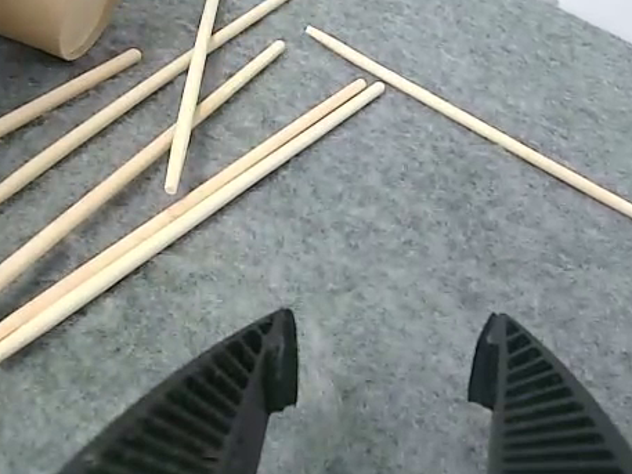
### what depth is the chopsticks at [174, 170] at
240 millimeters.

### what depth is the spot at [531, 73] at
330 millimeters.

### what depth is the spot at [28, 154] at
230 millimeters.

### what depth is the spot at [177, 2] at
299 millimeters.

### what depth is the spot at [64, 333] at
205 millimeters.

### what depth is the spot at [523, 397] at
108 millimeters.

